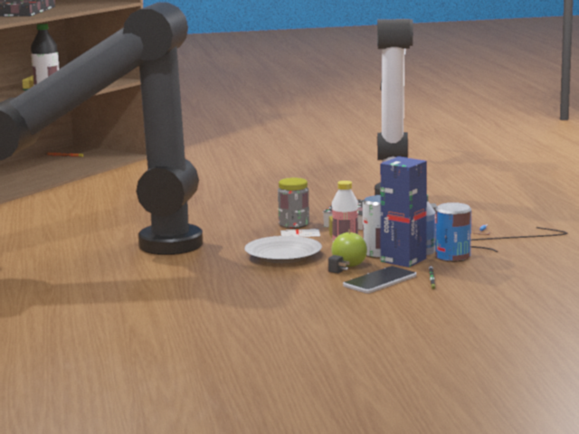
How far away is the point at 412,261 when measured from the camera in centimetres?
267.5

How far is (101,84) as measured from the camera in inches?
105.14

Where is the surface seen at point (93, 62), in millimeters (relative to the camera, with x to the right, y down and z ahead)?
(-402, -316, 2654)

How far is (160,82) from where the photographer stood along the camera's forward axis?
8.904 feet

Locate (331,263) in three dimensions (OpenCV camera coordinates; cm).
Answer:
(8.6, 9.5, 263.6)

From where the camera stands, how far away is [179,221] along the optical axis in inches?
110.37

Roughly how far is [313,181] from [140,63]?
804 millimetres

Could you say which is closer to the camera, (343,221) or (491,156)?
(343,221)

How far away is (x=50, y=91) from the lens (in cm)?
263.0

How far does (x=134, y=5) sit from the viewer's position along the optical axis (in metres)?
3.543

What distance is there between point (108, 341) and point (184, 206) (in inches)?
22.33

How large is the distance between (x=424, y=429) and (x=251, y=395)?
0.970 ft

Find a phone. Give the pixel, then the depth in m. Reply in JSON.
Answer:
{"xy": [379, 279], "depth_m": 2.570}

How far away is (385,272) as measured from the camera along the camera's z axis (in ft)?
8.572

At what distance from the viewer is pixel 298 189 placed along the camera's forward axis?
9.630 feet

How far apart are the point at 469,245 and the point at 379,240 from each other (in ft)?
0.620

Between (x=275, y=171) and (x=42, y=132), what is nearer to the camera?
(x=275, y=171)

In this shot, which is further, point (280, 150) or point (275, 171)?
point (280, 150)
